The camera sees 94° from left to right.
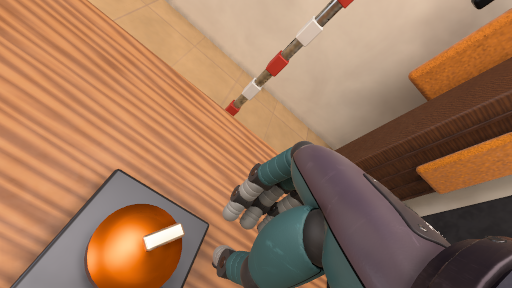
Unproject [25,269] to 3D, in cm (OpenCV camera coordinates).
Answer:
(-21.6, 11.8, 22.3)

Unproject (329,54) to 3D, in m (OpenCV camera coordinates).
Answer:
(0.543, -0.661, 1.762)

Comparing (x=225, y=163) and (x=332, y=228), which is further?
(x=225, y=163)

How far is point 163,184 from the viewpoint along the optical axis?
13.45 inches

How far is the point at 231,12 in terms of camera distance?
174.0 centimetres

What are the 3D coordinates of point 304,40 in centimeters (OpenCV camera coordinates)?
(18.2, -38.9, 89.7)

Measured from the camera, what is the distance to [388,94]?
6.073 ft

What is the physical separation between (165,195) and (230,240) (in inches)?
4.73

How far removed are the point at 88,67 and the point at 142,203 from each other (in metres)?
0.23

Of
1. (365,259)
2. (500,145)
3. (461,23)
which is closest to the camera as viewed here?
(365,259)

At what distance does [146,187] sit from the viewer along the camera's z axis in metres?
0.30

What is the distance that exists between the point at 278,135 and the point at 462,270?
6.110 feet

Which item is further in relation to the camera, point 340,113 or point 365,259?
point 340,113

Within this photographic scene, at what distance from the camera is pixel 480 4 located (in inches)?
45.33

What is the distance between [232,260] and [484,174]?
1630 millimetres

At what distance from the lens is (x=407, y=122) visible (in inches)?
55.17

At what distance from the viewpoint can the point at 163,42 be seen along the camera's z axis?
159.0cm

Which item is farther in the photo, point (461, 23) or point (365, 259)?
point (461, 23)

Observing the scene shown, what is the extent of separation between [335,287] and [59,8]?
507 millimetres

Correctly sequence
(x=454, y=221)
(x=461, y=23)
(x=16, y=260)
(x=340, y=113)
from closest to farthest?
(x=16, y=260) < (x=454, y=221) < (x=461, y=23) < (x=340, y=113)

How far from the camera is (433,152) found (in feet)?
4.41

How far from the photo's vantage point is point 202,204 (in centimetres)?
36.5

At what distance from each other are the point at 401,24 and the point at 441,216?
1.23 meters
